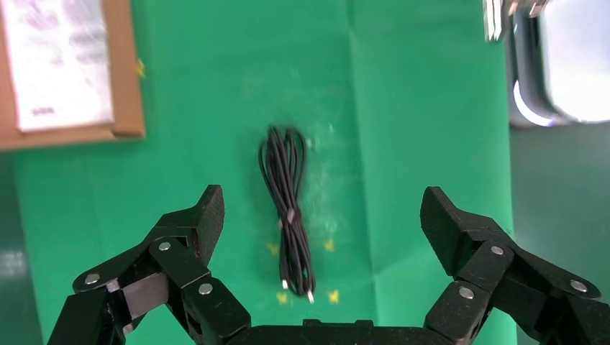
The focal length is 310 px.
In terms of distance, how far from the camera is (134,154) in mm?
353

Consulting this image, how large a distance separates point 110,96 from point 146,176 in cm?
9.5

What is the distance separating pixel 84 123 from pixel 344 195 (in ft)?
0.995

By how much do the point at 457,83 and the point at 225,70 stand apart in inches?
9.31

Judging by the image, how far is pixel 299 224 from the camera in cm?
33.7

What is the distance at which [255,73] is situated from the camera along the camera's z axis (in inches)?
12.90

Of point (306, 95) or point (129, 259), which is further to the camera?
point (306, 95)

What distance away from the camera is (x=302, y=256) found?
338 millimetres

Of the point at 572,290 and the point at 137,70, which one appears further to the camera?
the point at 137,70

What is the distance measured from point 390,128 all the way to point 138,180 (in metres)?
0.286

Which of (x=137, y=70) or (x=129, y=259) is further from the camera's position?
(x=137, y=70)

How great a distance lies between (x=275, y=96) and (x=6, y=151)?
1.093 feet

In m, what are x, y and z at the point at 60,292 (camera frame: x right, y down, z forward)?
(-0.308, 0.146, 0.389)

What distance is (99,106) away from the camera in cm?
34.6

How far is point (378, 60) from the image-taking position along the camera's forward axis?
313 millimetres

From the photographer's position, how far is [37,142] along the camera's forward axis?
0.353 m

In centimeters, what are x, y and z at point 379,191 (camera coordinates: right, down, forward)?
(7.8, 1.6, 33.1)

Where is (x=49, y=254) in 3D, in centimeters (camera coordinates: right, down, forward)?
(-31.6, 9.7, 38.3)

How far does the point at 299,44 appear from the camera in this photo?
0.319 metres

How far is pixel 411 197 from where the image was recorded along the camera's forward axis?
0.329 metres

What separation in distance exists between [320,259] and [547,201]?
0.790ft
